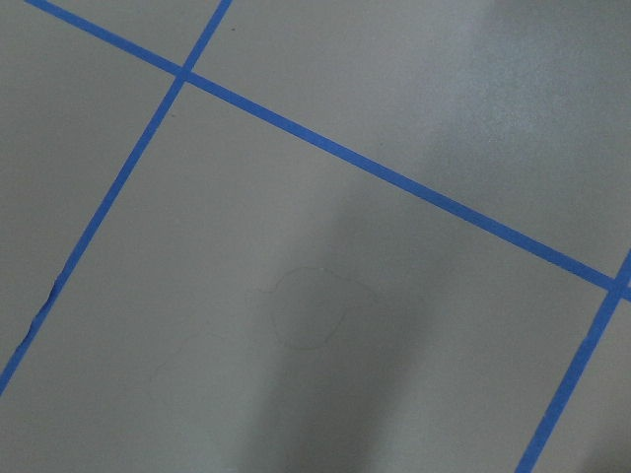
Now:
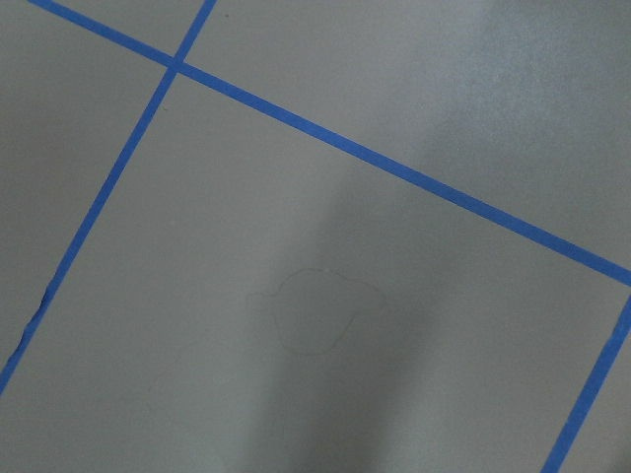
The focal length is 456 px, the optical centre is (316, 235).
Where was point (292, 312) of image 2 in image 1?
[288, 309]
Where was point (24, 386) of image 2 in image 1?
[30, 375]
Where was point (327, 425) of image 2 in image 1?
[319, 416]
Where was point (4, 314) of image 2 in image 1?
[13, 306]
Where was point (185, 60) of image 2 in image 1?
[193, 70]
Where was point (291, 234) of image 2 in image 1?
[289, 234]
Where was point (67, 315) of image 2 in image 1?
[74, 308]
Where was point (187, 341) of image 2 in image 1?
[188, 334]
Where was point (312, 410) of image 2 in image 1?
[304, 401]
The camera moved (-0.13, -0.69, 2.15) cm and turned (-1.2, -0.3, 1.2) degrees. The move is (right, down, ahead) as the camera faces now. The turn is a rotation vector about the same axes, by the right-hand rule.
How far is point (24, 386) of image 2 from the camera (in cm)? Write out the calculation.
Same point in image 1: (30, 375)
Lens distortion: small
Corrected for the turn = (30, 375) rotated by (1.2, 0.3, -1.2) degrees = (38, 370)
Parallax in y = 370 - 386 = -16 px
Pixels from centre = 370 - 235 = 135 px
Depth = (focal length · move down - pixels from centre · move ahead) / parallax = (456 · (-0.69) - 135 · 2.15) / (-16) = (-314.64 - 290.25) / (-16) = -604.89 / (-16) = 37.8 cm
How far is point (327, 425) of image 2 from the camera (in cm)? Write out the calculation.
Same point in image 1: (319, 416)
Lens distortion: small
Corrected for the turn = (319, 416) rotated by (1.2, 0.3, -1.2) degrees = (325, 405)
Parallax in y = 405 - 425 = -20 px
Pixels from centre = 405 - 235 = 170 px
Depth = (focal length · move down - pixels from centre · move ahead) / parallax = (456 · (-0.69) - 170 · 2.15) / (-20) = (-314.64 - 365.5) / (-20) = -680.14 / (-20) = 34.0 cm
